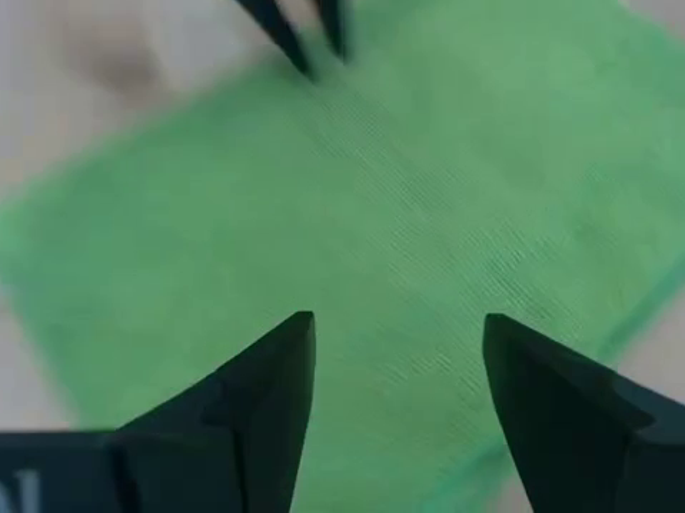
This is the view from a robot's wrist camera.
The camera is separated from pixel (205, 237) by 19 cm.
The 3D distance between pixel (149, 102) and pixel (160, 253) comes to 8 cm.
The distance of pixel (87, 446) from pixel (87, 337) is about 17 cm.
Pixel (87, 337) is at a depth of 18 cm.
Of pixel (149, 102) and pixel (328, 363), the shallower in depth is pixel (328, 363).
From where the picture was taken, pixel (452, 359) is about 16 cm away.
Relative to the camera, pixel (87, 446) sits at a depth of 3 cm.
The estimated distance from pixel (205, 237) to pixel (328, 363) is 7 cm.
